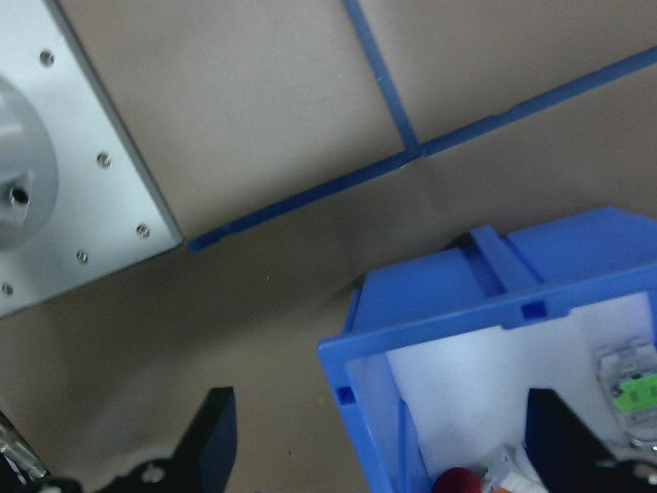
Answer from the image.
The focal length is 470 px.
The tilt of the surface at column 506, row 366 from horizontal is 3°.
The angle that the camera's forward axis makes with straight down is 17°.
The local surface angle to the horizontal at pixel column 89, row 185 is 3°.
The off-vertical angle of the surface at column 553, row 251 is 2°.
